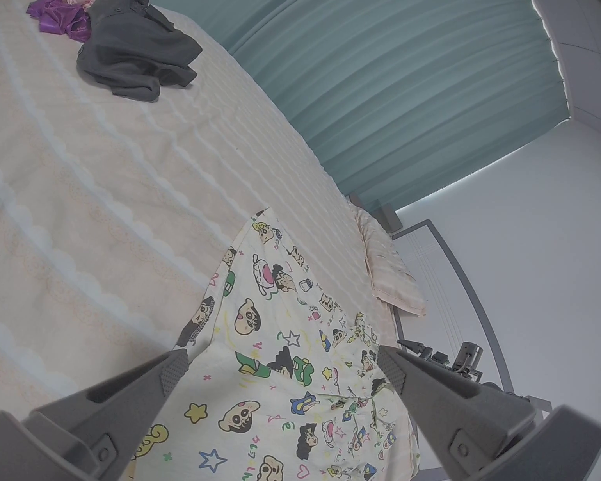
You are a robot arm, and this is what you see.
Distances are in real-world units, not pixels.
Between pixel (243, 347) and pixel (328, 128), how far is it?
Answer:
1.47 metres
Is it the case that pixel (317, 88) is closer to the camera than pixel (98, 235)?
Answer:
no
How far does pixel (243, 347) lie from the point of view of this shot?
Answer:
0.20 metres
